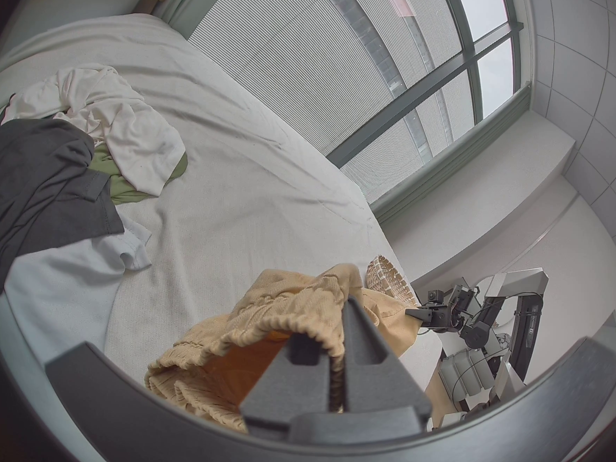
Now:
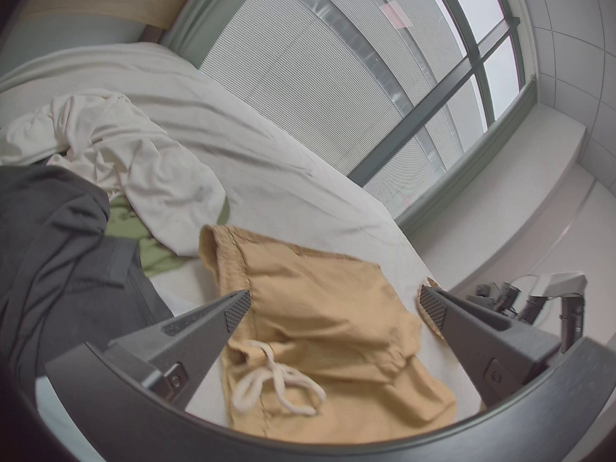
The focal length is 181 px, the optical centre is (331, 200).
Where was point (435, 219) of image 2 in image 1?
[411, 208]
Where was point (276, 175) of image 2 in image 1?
[240, 142]
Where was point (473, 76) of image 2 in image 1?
[464, 72]
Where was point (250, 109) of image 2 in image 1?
[233, 82]
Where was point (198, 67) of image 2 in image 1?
[187, 37]
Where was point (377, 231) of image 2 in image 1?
[342, 208]
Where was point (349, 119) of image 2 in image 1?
[332, 99]
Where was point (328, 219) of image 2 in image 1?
[284, 187]
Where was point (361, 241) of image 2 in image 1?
[317, 212]
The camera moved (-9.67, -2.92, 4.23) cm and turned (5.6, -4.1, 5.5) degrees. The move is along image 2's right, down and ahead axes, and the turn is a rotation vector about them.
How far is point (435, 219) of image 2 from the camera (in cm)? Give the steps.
In image 1: (411, 208)
Lens distortion: too large to triangulate
Depth: about 196.4 cm
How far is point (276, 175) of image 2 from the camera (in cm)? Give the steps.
In image 1: (240, 142)
Lens distortion: too large to triangulate
Depth: about 48.4 cm
